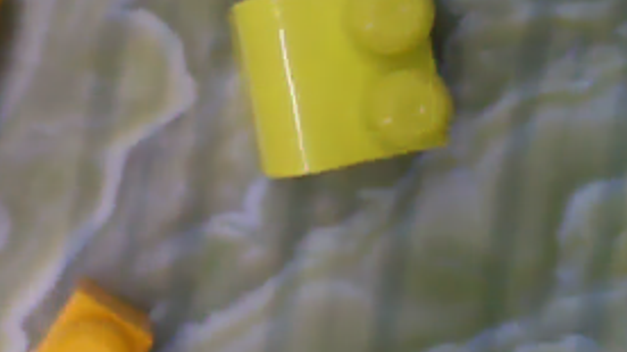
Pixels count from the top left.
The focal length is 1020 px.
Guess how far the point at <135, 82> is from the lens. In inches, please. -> about 14.4 inches
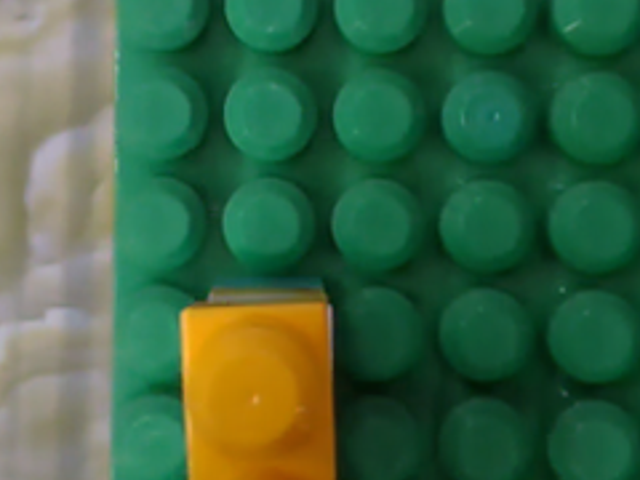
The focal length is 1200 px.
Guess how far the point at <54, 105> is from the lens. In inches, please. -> about 15.8 inches
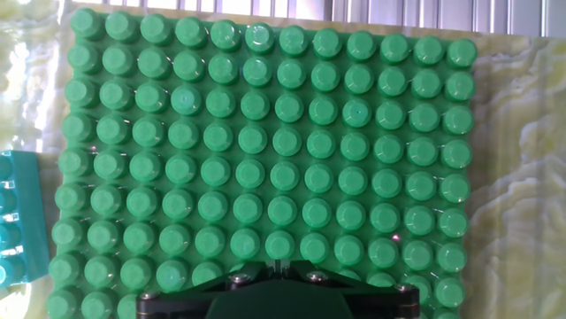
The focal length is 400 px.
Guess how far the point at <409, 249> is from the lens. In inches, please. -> about 14.5 inches
